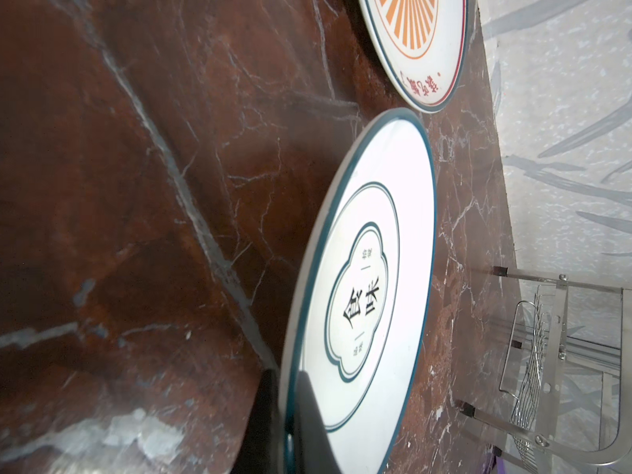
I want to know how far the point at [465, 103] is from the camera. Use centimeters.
Approximately 32.1cm.
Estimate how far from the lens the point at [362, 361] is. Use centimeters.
I'd estimate 17.0cm.
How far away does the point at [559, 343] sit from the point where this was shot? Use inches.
Around 16.3in.
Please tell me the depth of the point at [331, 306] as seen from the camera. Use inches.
5.2in from the camera.
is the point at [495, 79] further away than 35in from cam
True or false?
False
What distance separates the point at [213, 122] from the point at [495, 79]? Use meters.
0.463m or so.
